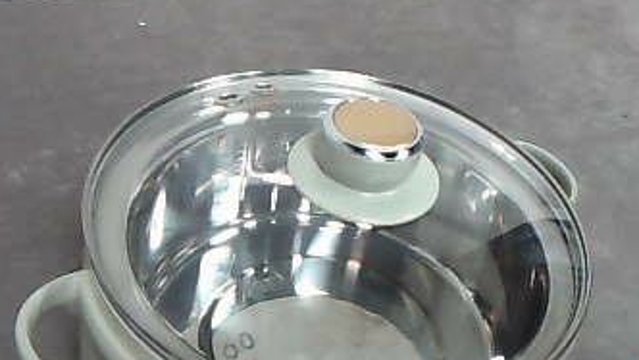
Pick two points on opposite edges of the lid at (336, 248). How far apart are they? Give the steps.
Actual size ≈ 23.8 cm
Opposite edges: (87, 248), (584, 248)
Size in the image = 584 − 87 = 497 px
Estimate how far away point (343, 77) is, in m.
0.503
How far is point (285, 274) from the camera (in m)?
0.531
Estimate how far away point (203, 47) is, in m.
0.734
